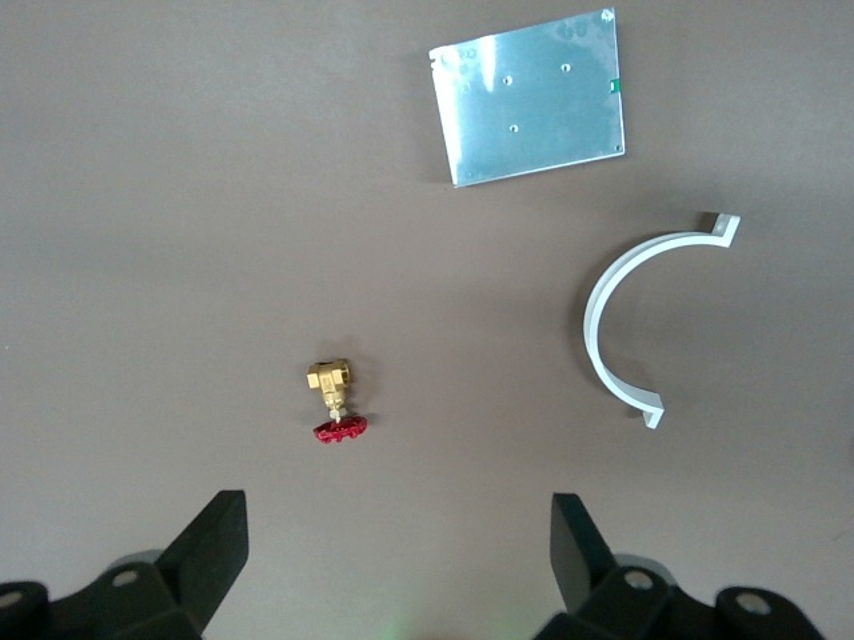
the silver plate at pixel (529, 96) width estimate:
129 millimetres.
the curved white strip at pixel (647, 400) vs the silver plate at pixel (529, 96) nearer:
The silver plate.
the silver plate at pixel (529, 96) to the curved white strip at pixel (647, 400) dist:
286 millimetres.
